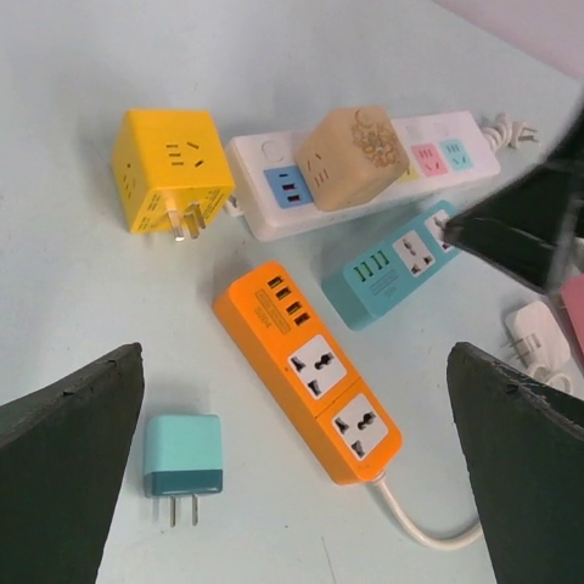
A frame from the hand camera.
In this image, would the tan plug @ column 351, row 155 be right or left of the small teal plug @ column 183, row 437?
Right.

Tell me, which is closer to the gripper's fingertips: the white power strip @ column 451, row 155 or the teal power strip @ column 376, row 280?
The teal power strip.

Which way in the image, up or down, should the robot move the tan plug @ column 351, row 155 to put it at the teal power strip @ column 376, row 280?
Down.

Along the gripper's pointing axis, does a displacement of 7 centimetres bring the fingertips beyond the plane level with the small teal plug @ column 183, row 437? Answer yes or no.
Yes.

